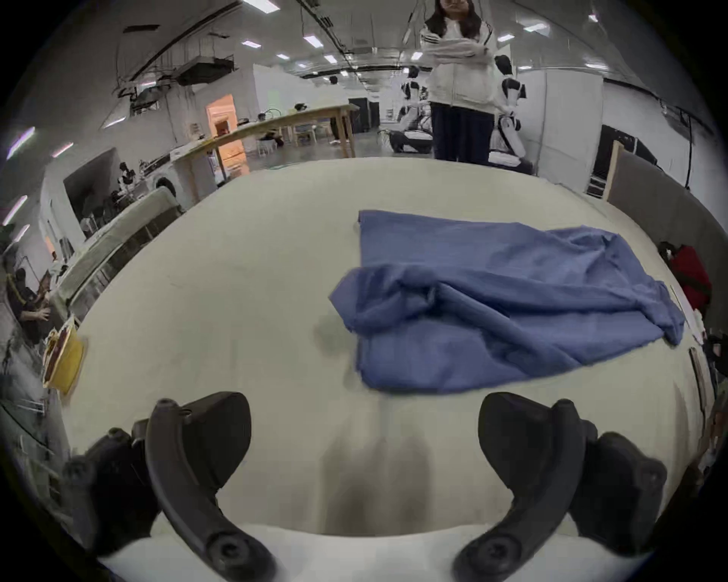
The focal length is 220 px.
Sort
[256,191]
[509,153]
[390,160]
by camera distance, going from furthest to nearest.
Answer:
[509,153]
[390,160]
[256,191]

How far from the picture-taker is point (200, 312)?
8.74 inches

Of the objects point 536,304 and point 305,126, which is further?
point 305,126

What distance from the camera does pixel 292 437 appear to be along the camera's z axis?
0.416 ft

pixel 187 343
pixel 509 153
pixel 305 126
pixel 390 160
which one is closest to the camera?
pixel 187 343

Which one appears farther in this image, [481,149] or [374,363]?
[481,149]

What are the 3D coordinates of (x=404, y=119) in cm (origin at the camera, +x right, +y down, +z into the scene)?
(65.2, -278.1, 272.1)

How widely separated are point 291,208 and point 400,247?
0.918ft

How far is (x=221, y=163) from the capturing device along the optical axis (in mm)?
1893

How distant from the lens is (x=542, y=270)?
217 millimetres

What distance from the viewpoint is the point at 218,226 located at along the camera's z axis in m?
0.422

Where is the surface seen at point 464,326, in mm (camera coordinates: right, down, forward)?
(90, 31, 180)

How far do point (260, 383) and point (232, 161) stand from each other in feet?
22.815

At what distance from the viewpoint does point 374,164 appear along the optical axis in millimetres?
676

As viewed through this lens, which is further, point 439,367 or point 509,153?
point 509,153

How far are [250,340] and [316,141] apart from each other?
20.609 ft

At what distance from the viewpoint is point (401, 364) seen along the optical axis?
0.161 metres

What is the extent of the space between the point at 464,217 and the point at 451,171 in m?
0.385

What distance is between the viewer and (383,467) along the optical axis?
0.110m

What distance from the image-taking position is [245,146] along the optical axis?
486.7 centimetres

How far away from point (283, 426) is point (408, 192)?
47.2 cm

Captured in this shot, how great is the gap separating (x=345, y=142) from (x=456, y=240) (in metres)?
1.564

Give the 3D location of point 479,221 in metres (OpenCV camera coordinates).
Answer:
(0.201, -0.124, 0.331)
